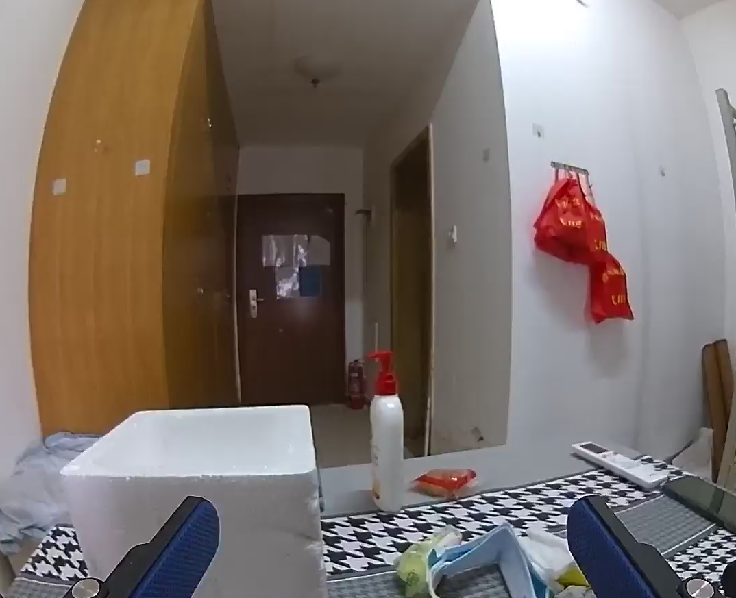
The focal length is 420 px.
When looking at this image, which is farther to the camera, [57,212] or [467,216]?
[467,216]

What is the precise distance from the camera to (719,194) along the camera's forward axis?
188.0 centimetres

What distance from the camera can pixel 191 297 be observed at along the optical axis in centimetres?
190.4

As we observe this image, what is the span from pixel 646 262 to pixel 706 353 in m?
0.74

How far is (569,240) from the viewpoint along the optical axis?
1472mm

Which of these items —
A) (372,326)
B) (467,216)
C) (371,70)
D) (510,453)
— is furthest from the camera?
(372,326)

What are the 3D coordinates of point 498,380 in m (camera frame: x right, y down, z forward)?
(0.525, 0.319, 1.618)

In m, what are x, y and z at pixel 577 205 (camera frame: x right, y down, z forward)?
(0.805, -0.395, 1.490)

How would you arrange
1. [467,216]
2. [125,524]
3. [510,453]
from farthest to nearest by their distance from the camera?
[467,216] > [510,453] > [125,524]

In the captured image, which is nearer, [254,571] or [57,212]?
[254,571]

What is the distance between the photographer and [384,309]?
3.32 metres

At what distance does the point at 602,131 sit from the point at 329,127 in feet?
8.28

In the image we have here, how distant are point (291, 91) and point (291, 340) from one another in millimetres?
2248

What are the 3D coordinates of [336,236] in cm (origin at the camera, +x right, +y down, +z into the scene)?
(-30.3, -61.0, 407.6)

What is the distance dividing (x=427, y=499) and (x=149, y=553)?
1.631ft

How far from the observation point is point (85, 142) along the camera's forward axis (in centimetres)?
129.7

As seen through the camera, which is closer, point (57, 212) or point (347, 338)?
point (57, 212)

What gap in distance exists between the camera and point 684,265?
1.77 meters

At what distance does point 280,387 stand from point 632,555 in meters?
4.04

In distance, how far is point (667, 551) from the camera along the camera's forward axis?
0.31 meters

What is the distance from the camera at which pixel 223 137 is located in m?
2.76

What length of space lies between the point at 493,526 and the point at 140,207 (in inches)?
58.23

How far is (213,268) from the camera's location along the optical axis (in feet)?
8.61
